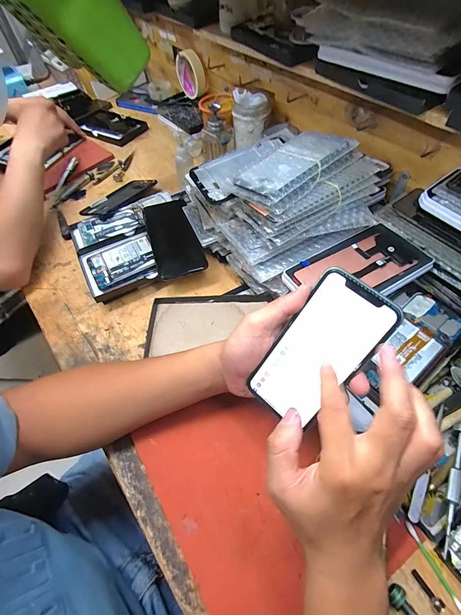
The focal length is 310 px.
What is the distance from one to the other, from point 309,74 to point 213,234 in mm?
269

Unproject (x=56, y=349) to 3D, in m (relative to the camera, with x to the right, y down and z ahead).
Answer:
(-0.249, 0.059, 0.441)

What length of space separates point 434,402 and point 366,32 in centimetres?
42.0

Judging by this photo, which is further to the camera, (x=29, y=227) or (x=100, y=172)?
(x=100, y=172)

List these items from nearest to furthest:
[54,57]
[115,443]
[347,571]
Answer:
1. [347,571]
2. [115,443]
3. [54,57]

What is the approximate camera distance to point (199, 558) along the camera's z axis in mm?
297

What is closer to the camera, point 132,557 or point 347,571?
point 347,571

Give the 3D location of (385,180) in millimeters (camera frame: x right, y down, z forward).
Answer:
(242, -199, 475)

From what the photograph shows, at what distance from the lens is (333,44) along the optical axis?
37.1cm

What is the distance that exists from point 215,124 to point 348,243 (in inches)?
14.37

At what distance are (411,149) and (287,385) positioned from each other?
1.344ft

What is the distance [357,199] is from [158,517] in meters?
0.44

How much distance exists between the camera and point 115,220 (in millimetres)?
536

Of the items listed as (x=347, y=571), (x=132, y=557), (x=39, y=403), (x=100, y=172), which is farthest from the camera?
(x=100, y=172)

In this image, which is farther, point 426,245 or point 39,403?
point 426,245

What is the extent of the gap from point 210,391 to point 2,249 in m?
0.37

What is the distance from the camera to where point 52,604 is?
0.936 ft

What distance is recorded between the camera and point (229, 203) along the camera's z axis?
1.365ft

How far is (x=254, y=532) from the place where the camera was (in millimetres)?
305

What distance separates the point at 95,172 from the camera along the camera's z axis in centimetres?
66.7

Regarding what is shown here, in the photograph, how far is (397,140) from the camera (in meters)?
0.46

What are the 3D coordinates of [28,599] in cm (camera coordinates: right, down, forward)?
(-18.0, 26.0, 27.6)

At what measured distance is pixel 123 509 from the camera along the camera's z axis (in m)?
0.47
